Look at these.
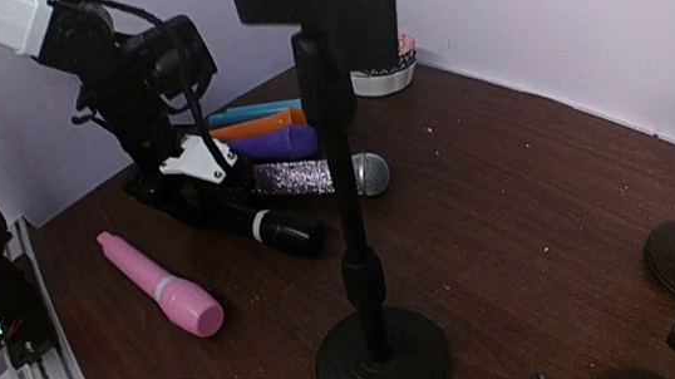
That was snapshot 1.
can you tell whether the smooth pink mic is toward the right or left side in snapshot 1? Left.
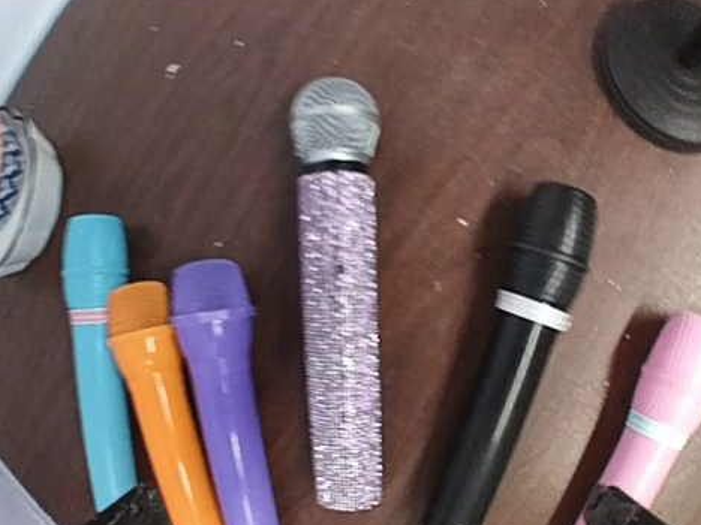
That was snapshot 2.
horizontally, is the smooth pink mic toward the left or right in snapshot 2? Right.
